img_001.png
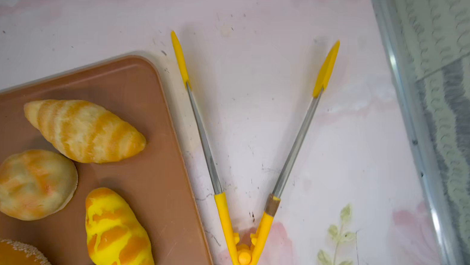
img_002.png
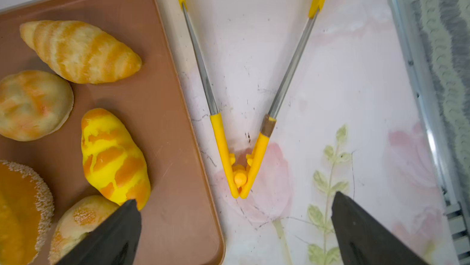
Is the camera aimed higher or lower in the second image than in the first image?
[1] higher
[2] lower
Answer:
2
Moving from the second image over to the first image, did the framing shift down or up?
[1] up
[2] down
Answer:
1
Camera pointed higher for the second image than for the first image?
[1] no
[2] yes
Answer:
1
